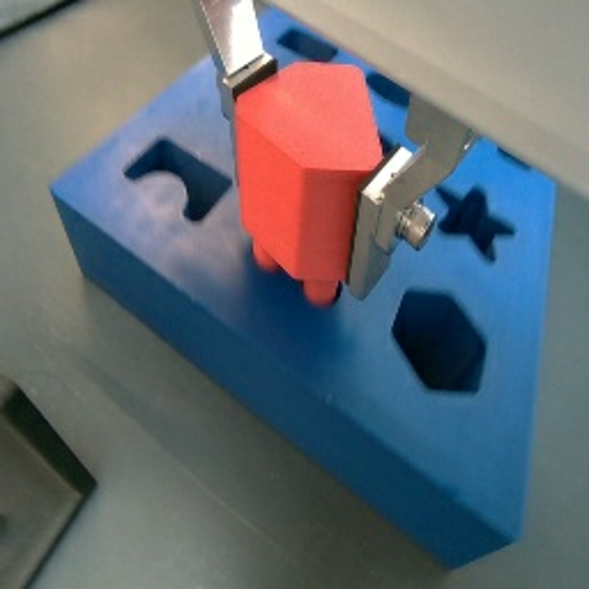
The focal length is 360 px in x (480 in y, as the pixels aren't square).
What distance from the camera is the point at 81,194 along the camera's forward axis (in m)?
0.167

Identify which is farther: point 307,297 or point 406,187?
point 307,297

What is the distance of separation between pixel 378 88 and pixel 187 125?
0.142m

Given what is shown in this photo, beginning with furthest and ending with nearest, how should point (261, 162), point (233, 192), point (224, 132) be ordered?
point (224, 132)
point (233, 192)
point (261, 162)

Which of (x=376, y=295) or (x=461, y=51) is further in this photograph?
(x=376, y=295)

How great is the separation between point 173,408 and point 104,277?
0.216 ft

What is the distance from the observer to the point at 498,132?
66 millimetres

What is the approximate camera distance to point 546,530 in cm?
16.8

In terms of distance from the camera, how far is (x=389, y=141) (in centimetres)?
21.8

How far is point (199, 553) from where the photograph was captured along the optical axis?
0.149m

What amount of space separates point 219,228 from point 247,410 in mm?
69

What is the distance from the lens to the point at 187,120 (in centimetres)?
20.2

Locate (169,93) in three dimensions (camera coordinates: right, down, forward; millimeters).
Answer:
(-71, -90, 212)

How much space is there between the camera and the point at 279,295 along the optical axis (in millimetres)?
152

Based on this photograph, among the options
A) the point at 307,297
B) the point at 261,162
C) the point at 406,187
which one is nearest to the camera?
the point at 406,187

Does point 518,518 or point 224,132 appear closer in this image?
point 518,518

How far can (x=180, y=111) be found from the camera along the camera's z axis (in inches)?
8.09

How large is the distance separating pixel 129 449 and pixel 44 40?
308 millimetres

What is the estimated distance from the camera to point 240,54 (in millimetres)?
127

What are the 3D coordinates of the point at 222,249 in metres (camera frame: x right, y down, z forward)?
(-0.029, -0.015, 0.160)

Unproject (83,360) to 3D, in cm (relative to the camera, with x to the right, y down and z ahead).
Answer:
(-10.5, 2.5, 18.4)

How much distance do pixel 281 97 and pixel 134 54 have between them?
0.264 m

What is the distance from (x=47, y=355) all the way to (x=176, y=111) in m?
0.120
